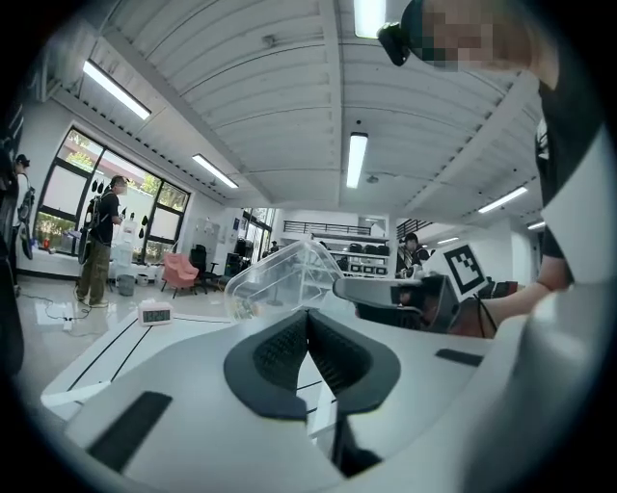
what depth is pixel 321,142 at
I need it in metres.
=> 1.930 metres.
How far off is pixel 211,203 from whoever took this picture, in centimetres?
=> 408.5 centimetres.
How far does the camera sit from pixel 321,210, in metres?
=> 3.971 metres.
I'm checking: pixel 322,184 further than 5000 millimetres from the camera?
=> No.
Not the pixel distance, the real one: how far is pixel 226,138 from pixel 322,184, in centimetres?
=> 213.6 centimetres.
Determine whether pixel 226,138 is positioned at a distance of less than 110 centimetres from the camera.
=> No.
